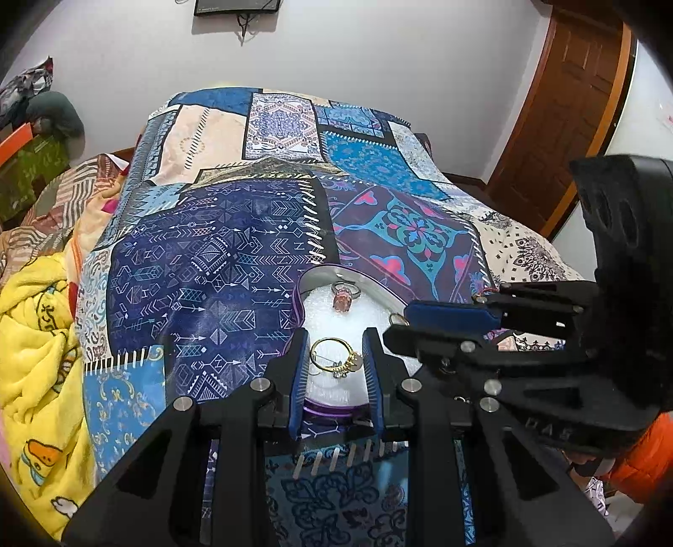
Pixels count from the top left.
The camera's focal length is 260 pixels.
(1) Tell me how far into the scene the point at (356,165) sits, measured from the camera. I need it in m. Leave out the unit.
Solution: 0.512
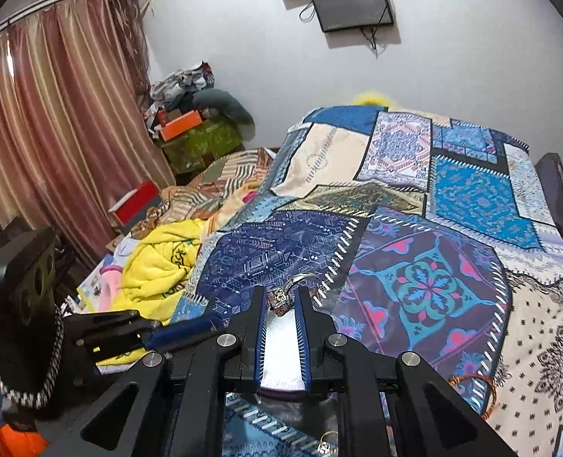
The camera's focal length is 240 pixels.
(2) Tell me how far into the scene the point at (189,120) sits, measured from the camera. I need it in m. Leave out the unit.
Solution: 1.330
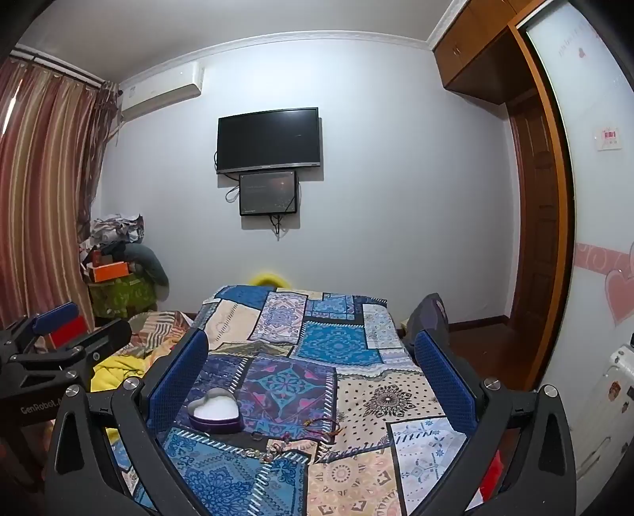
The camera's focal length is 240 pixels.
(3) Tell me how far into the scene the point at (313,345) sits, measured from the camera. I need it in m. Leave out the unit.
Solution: 0.752
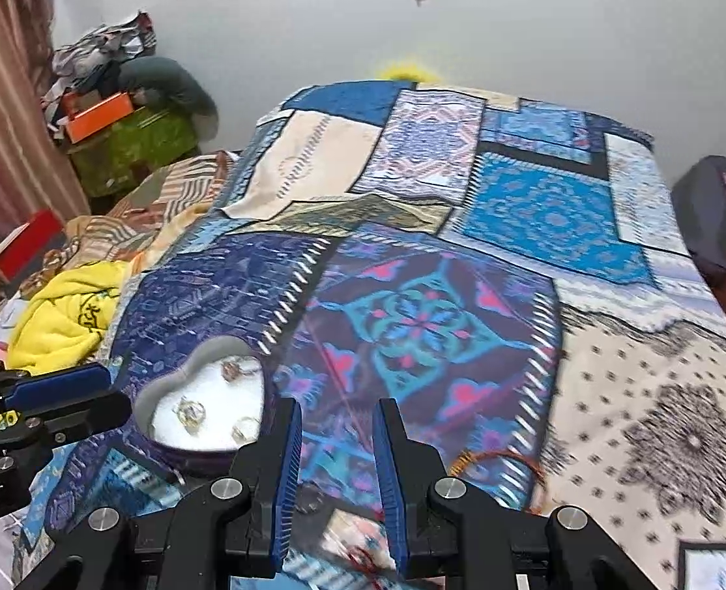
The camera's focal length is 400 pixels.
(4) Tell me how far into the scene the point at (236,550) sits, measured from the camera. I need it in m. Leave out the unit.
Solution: 0.061
